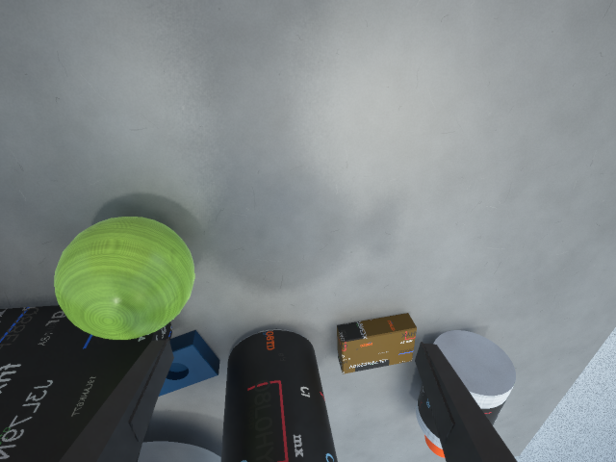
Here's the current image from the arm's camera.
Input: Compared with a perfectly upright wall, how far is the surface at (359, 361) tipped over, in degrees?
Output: 90
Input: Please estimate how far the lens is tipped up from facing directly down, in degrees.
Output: 32
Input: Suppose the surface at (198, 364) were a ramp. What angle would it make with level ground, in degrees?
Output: 0
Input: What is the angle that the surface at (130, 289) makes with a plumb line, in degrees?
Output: 56
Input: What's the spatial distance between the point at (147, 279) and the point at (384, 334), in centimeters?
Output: 16
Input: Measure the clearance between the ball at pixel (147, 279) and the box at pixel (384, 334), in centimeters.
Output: 11
